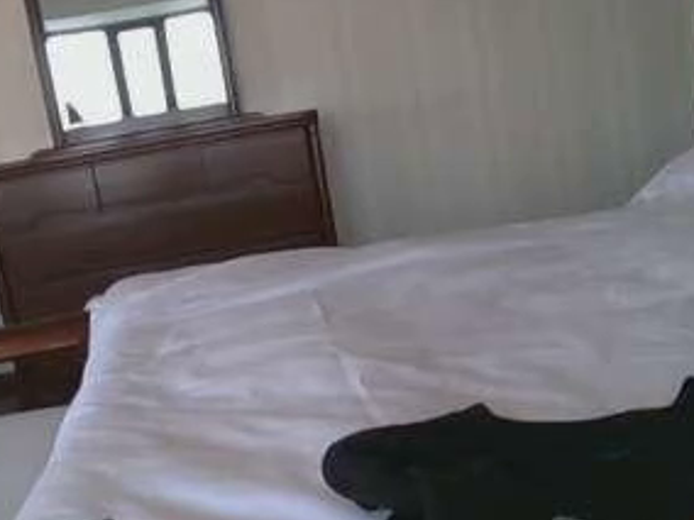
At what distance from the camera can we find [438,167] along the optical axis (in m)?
3.75

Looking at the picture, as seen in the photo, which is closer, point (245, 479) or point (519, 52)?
point (245, 479)

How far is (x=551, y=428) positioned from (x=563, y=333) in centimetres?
31.8

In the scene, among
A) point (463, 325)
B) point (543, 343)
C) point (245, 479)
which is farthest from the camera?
point (463, 325)

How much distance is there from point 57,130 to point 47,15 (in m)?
0.41

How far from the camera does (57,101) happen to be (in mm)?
3463

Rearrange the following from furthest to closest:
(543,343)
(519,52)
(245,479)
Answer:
(519,52)
(543,343)
(245,479)

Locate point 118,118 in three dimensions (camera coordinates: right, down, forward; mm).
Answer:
(-839, -516, 3529)

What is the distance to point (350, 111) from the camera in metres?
3.68

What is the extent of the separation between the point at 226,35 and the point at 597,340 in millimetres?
2848

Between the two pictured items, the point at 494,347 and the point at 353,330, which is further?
the point at 353,330

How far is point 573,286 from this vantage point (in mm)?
1144

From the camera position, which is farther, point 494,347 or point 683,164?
point 683,164

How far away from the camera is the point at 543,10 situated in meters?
3.73

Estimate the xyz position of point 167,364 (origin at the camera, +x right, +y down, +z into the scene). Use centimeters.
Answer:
(-21.1, 12.4, 111.7)

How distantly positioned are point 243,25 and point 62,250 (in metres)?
1.10

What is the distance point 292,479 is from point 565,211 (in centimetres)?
329.3

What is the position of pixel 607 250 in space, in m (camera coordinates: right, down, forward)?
(0.343, -0.011, 1.307)

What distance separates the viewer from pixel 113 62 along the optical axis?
11.484 ft

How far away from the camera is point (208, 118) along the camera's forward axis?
357.1 centimetres

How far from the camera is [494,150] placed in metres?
3.77

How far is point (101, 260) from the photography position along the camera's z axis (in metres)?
3.13

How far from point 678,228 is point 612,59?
2554mm
